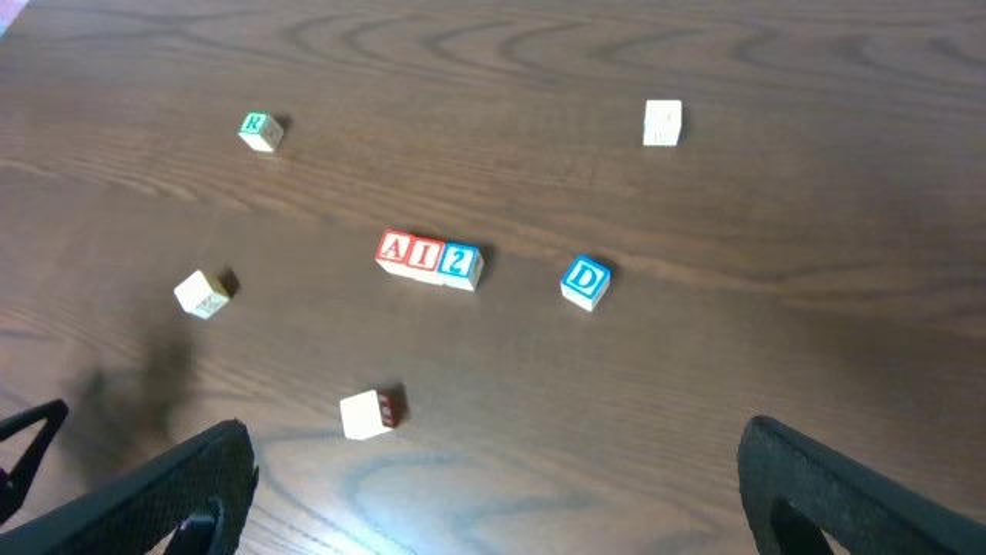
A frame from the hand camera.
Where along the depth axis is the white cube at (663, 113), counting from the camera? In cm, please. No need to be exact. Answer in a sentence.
The white cube at (663, 113) is at a depth of 45 cm.
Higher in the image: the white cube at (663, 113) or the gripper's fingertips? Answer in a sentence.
In the image, the white cube at (663, 113) appears higher than the gripper's fingertips.
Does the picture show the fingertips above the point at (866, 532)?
Yes.
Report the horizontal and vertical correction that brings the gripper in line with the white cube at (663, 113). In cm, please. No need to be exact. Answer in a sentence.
The end effector points straight at the white cube at (663, 113) after shifting 15 cm right and 2 cm up.
